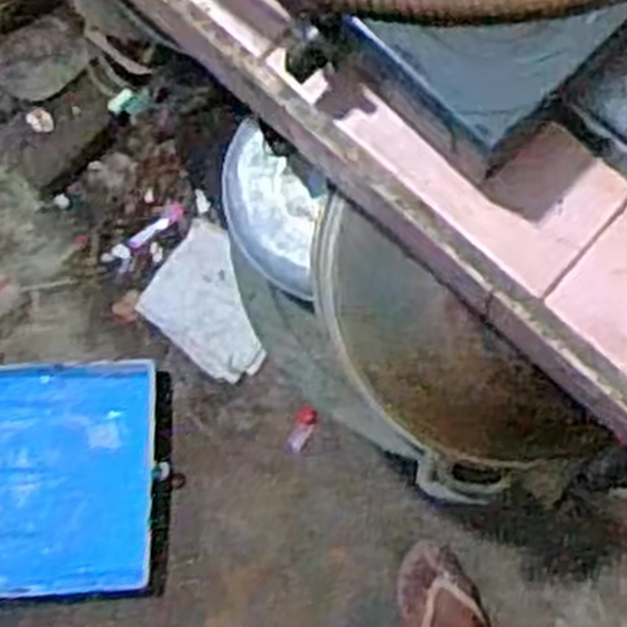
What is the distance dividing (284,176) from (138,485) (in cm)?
67.3

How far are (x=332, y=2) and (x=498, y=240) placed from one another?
18.6cm

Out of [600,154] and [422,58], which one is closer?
[422,58]

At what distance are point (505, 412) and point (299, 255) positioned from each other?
249mm

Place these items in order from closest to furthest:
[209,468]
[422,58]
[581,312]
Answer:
[422,58], [581,312], [209,468]

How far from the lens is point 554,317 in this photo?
26.21 inches

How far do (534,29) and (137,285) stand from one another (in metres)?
1.040

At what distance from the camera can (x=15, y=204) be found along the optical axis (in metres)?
1.594

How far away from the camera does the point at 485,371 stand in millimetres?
888

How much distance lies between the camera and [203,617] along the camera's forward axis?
153.1 centimetres

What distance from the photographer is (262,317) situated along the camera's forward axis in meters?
1.084

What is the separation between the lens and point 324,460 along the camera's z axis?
4.939ft

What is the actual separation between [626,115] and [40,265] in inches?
43.09

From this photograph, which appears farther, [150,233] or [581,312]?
[150,233]

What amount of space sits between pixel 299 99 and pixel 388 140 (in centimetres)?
6.6

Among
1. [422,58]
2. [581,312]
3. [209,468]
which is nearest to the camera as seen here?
[422,58]

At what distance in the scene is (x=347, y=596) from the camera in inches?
60.32

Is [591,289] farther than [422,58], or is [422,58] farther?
[591,289]

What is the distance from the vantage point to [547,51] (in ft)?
1.958

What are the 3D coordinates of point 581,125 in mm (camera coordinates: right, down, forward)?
(180, -126, 682)

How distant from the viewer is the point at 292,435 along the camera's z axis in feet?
4.965

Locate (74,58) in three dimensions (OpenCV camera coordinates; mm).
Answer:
(-325, -353, 1470)

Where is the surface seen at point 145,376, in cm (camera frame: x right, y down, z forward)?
(-23.0, 8.4, 153.3)
